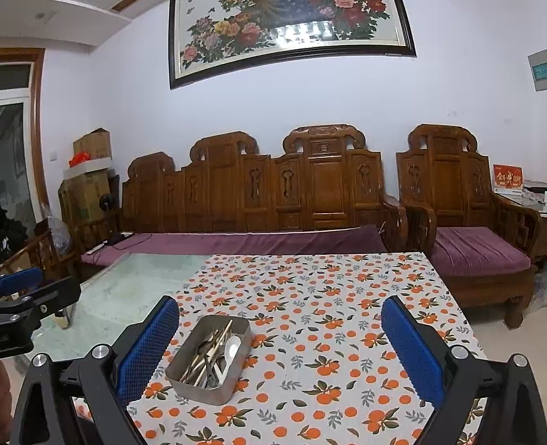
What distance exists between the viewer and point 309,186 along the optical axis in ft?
5.075

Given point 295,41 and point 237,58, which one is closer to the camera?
point 295,41

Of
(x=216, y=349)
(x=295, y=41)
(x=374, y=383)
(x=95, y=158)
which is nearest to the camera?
(x=374, y=383)

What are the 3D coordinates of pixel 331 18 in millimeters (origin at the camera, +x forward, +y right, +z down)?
(1246, 377, -1389)

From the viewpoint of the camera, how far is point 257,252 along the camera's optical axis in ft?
4.235

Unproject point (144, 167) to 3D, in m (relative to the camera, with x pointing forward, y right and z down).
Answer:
(1.891, -1.092, -0.466)

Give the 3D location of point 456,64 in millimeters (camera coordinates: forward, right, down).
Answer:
(1103, 1233, -1097)

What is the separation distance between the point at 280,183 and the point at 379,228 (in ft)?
2.233

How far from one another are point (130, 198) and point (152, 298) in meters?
1.574

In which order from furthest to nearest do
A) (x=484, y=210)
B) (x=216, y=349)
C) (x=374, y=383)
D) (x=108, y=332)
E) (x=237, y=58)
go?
(x=237, y=58) → (x=484, y=210) → (x=108, y=332) → (x=216, y=349) → (x=374, y=383)

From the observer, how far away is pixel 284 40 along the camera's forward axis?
1378 mm

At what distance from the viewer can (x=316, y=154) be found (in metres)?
1.524

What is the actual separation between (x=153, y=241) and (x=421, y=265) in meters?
1.663

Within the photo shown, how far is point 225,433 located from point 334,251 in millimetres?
1007

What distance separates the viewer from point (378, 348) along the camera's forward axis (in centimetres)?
44.1

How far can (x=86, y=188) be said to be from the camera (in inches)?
66.20

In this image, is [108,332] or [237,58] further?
[237,58]

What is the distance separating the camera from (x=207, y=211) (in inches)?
68.63

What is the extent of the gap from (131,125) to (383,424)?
2.457m

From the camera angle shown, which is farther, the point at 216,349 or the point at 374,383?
the point at 216,349

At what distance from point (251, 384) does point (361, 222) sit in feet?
4.071

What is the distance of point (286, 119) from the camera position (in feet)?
5.074

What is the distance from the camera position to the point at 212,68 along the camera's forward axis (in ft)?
5.113
